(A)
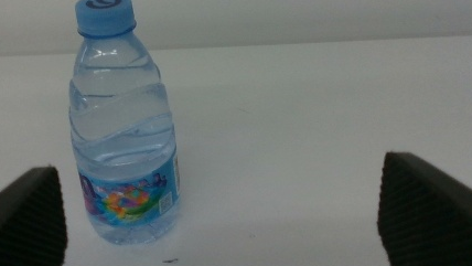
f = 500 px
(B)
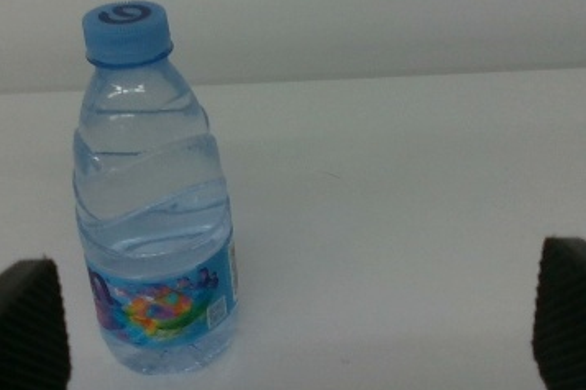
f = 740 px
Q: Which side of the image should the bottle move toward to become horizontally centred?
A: Right
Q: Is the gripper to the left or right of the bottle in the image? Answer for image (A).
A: Right
